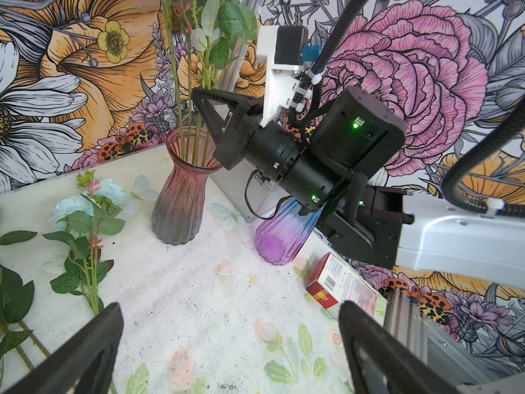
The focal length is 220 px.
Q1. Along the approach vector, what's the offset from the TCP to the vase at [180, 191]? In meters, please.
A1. ~0.273m.

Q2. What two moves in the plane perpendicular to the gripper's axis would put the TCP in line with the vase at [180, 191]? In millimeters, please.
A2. Left: 90mm / down: 82mm.

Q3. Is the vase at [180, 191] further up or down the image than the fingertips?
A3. Up.

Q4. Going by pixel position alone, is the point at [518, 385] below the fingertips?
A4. Yes.

